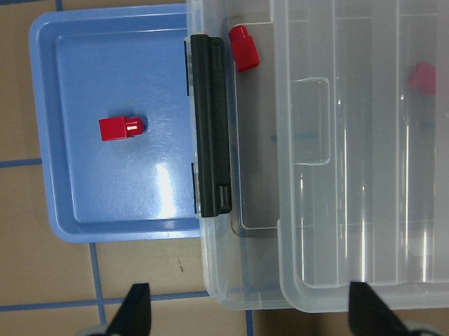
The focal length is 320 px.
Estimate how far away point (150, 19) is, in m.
0.457
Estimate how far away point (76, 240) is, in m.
0.482
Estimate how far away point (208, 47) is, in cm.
31.0
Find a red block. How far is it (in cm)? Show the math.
Pixel: (243, 49)
Edge pixels: (235, 26), (249, 68)
Span in pixels = sqrt((249 - 235)^2 + (68 - 26)^2) = 44 px
True span: about 5.9 cm
Distance = focal length * true span / span in pixels = 320 * 5.9 / 44 = 42.9 cm
